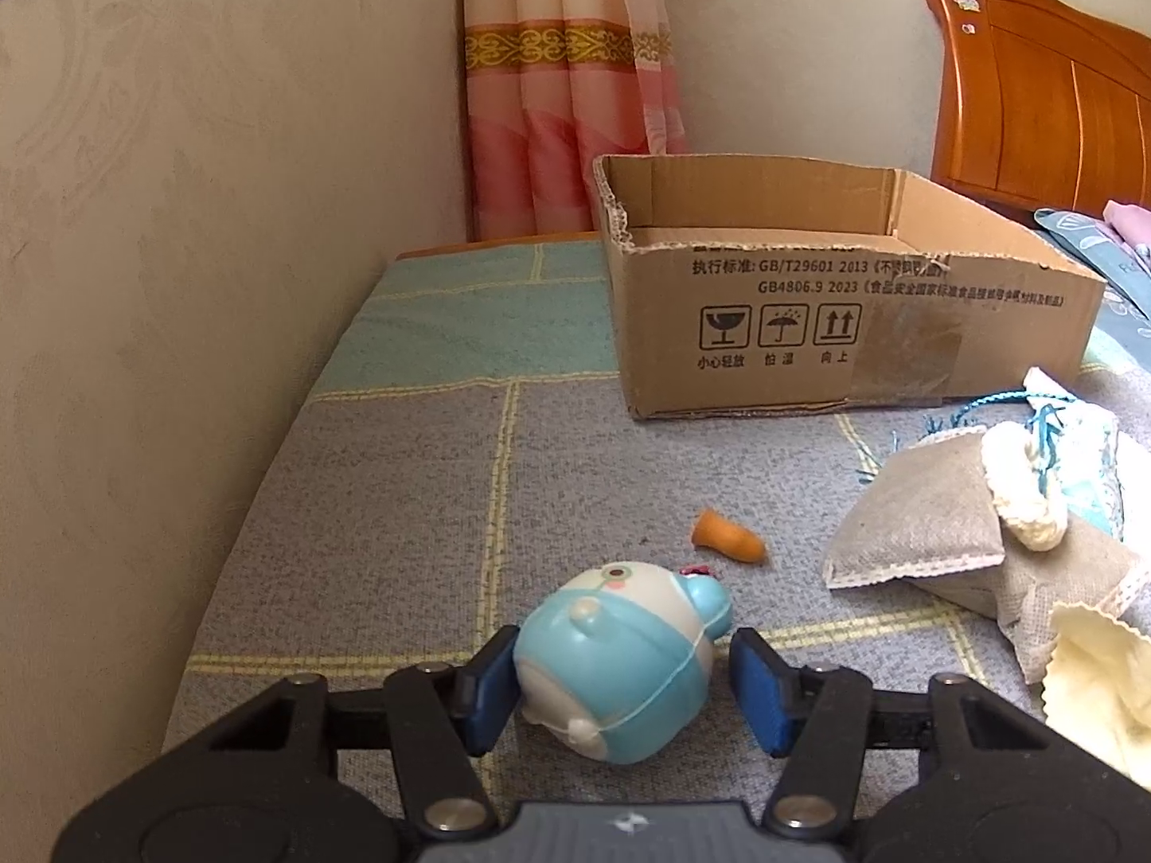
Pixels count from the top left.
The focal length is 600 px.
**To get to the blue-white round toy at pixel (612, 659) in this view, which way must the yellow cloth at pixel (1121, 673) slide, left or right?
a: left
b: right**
a

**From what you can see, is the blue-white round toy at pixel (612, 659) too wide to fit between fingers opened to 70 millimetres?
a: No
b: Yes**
a

